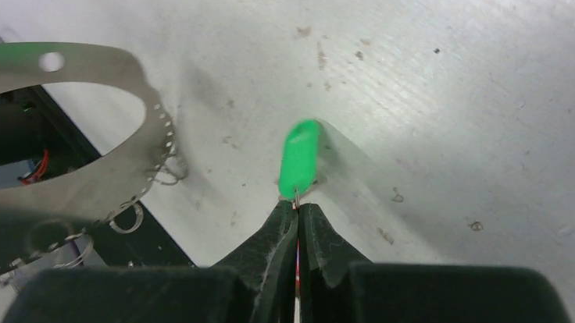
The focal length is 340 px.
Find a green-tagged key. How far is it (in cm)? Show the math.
Pixel: (301, 144)
Edge pixels: (283, 157), (316, 162)
Size in pixels = sqrt((316 - 283)**2 + (162 - 157)**2) = 33 px
True size ~ 1.6 cm
Distance from the camera = focal length * true size / size in pixels = 340 * 1.6 / 33 = 16.5 cm
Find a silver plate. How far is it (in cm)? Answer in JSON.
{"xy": [80, 199], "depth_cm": 19.5}
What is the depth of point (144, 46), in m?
0.245
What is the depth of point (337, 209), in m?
0.191
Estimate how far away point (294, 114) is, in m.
0.189
